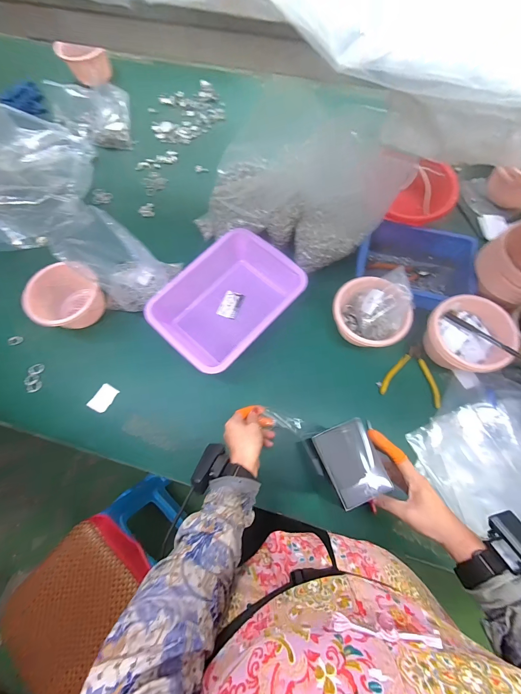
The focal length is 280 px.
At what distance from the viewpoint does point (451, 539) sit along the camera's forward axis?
13.99 inches

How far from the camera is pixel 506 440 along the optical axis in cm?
55.8

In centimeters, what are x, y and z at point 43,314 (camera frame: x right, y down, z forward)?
(-47.7, -7.2, 62.0)

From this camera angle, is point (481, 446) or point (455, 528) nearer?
point (455, 528)

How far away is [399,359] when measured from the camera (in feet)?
2.049

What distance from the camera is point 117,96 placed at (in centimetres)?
85.0

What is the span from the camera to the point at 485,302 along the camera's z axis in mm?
565

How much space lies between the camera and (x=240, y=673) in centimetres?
18.4

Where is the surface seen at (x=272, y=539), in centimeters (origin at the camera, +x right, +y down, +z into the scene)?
(1.6, 25.3, 37.0)

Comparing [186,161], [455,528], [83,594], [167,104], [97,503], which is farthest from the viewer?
[97,503]

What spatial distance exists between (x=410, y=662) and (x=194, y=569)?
0.215m

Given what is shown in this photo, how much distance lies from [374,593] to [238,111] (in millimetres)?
1157

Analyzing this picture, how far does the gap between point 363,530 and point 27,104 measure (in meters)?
1.501

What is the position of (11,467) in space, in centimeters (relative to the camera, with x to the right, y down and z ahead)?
(-125.1, 60.7, 141.9)

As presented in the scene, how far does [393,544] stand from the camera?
1.685 feet

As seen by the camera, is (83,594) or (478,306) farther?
(83,594)

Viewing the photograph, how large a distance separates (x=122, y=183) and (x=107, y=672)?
965mm

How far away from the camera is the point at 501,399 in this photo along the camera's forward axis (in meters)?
0.578

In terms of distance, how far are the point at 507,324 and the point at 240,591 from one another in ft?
2.101

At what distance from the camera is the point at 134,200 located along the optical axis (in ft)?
2.554

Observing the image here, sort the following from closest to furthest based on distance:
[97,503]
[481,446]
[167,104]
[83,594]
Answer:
1. [481,446]
2. [83,594]
3. [167,104]
4. [97,503]

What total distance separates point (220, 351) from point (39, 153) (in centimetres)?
76.5

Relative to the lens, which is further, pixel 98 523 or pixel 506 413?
pixel 98 523
